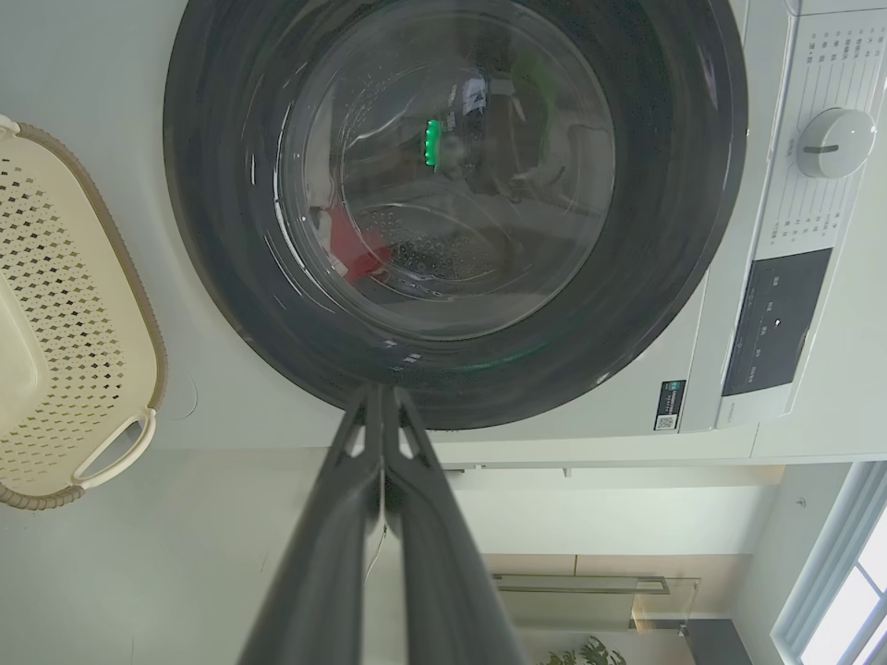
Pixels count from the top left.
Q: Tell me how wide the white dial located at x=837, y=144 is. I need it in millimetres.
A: approx. 59 mm
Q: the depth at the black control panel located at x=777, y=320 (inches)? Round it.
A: approx. 17 in
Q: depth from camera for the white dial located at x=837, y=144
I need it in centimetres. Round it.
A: approx. 35 cm
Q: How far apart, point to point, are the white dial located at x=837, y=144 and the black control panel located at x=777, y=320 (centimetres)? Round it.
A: approx. 16 cm
